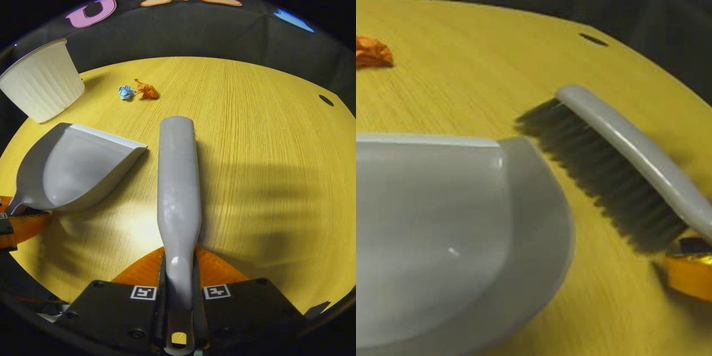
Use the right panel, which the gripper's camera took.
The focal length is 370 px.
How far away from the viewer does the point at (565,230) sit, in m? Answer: 0.152 metres
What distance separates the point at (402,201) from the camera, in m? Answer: 0.160 metres
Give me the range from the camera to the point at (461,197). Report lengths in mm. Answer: 175 millimetres
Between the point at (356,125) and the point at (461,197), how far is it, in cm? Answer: 10.0 centimetres
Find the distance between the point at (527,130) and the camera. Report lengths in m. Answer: 0.279 metres
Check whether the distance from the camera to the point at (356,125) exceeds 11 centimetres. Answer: yes
